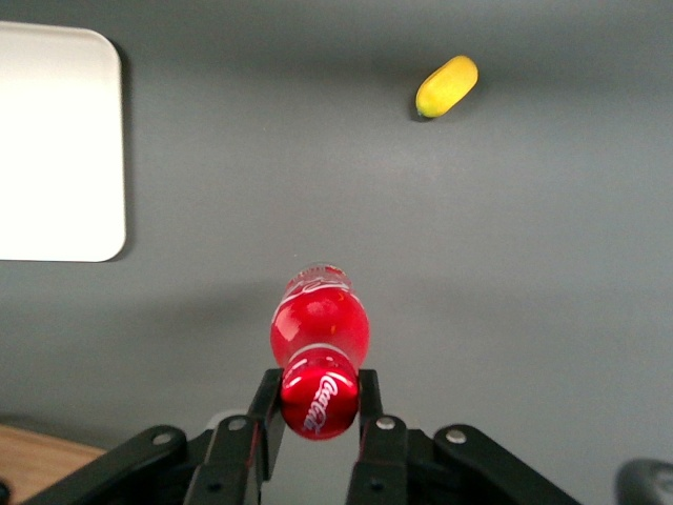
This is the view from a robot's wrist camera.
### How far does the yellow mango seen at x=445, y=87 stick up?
0.048 meters

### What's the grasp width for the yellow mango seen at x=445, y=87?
0.046 meters

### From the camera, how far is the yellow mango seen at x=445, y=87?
0.471 meters

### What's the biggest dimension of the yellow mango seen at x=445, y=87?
0.084 meters

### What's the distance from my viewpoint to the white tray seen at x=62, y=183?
0.481 meters

